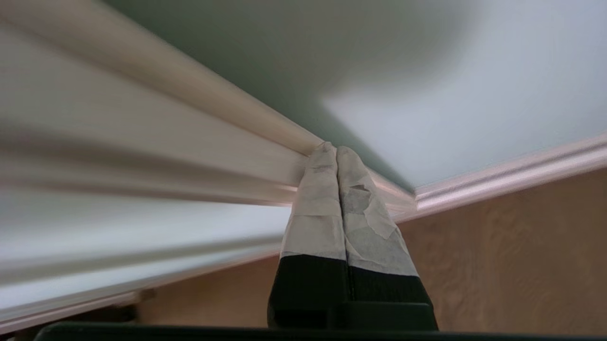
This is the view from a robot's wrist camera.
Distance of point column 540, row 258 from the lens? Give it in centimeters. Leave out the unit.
63.2
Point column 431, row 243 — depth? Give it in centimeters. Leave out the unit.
71.4
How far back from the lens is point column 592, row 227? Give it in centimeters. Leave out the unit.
60.9
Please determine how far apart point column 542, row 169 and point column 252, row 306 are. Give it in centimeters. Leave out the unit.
77.3
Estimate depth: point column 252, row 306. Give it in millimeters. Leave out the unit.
866
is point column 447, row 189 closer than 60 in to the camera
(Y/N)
Y.
